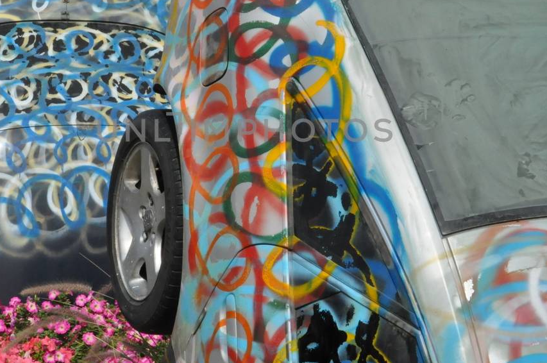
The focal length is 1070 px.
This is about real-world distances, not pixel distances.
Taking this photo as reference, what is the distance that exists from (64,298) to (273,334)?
3.64 meters

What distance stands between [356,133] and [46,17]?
4.45m

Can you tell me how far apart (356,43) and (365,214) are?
0.42m

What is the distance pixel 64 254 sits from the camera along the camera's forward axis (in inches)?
235

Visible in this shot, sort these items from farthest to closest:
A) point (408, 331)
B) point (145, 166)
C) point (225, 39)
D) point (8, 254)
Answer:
point (8, 254) > point (145, 166) > point (225, 39) > point (408, 331)

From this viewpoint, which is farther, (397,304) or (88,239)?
(88,239)

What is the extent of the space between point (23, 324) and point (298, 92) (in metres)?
3.67

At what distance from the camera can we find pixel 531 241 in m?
2.23

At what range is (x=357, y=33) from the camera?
2.54m

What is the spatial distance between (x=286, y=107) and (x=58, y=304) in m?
3.65

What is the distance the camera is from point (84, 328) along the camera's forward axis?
226 inches

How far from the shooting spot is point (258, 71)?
2.65 meters

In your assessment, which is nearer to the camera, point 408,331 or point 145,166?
point 408,331

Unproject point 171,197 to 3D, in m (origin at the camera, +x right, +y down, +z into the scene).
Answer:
(-0.30, 0.05, 3.18)

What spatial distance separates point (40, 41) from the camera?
643 centimetres

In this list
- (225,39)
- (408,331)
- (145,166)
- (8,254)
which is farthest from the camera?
(8,254)

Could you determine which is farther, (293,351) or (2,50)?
(2,50)

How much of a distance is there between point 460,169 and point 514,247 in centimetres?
22

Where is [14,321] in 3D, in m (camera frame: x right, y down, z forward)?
(-1.40, 0.76, 5.77)

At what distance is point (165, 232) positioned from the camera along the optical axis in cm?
327

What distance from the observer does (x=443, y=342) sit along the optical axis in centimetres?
215

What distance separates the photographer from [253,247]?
2.60 m

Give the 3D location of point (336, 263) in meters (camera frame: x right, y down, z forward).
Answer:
(0.14, 0.18, 2.42)
